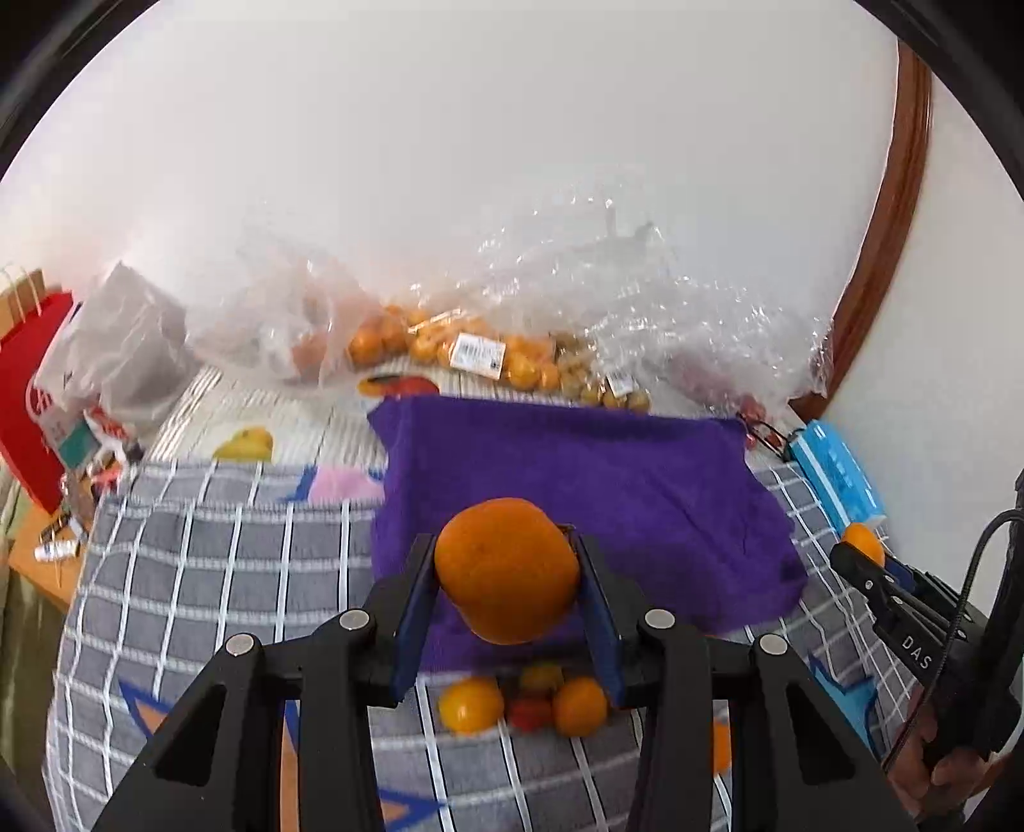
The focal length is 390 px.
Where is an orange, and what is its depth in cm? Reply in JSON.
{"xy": [506, 567], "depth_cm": 9.5}
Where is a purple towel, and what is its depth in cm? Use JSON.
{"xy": [670, 498], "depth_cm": 33.3}
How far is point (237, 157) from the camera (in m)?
0.281
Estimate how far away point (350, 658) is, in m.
0.064
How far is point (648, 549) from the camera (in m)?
0.291
